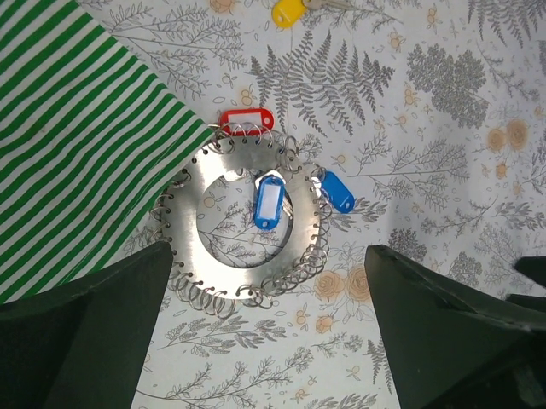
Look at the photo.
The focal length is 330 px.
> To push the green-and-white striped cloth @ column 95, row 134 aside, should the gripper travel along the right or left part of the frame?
left
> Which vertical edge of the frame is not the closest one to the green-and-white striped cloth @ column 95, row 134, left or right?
right
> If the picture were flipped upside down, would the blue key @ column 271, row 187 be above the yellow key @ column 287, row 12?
yes
